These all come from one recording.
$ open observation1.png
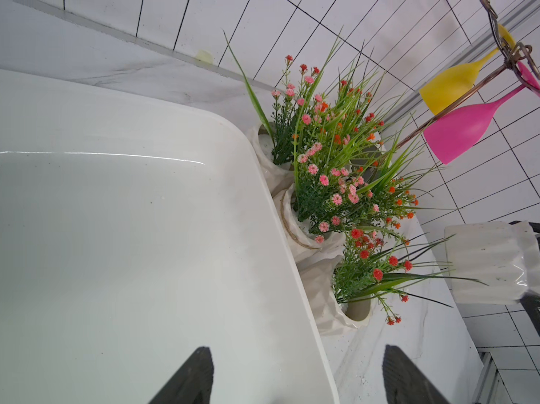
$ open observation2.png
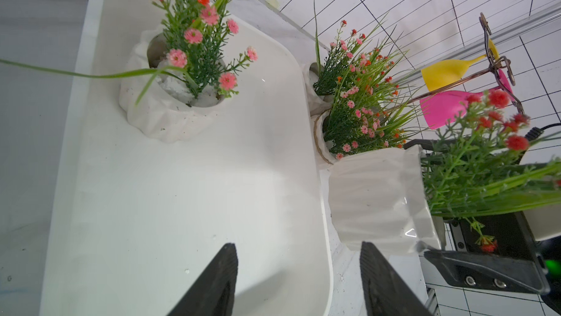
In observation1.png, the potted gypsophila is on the right.
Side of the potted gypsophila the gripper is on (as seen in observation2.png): left
